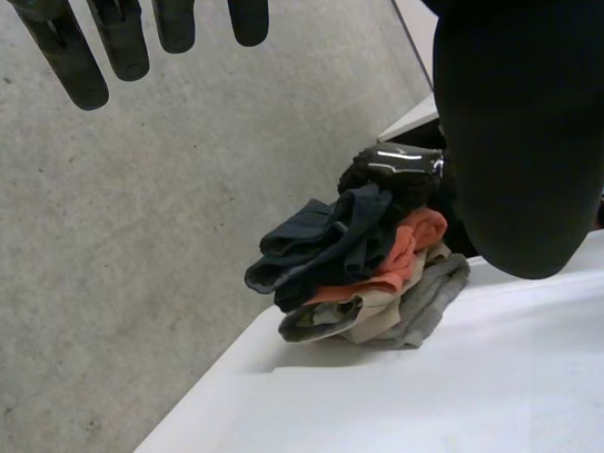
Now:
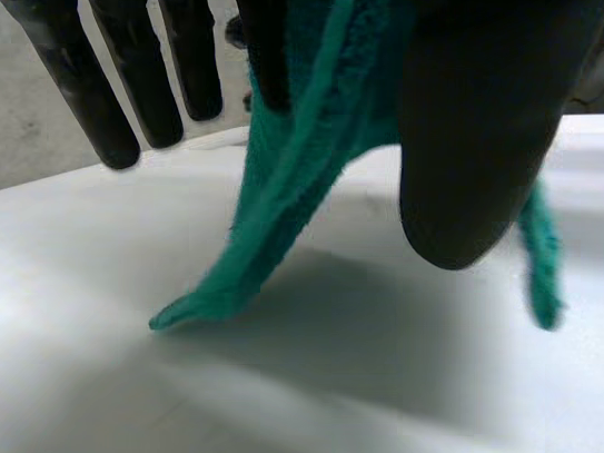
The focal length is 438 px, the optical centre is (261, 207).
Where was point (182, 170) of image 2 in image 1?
[257, 432]
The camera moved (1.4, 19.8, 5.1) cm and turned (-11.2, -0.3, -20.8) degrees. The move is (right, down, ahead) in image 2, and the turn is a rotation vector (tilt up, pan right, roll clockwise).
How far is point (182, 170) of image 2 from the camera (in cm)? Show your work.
In image 1: (257, 432)
Lens distortion: small
Without the rotation = (257, 432) rotated by (11.2, 0.3, 20.8) degrees = (200, 320)
Parallax in y = 320 - 170 = 150 px
Pixels from centre = 320 - 207 = 113 px
Depth = (focal length * move down - pixels from centre * move ahead) / parallax = (438 * 19.8 - 113 * 5.1) / 150 = (8672.4 - 576.3) / 150 = 8096.1 / 150 = 54.0 cm
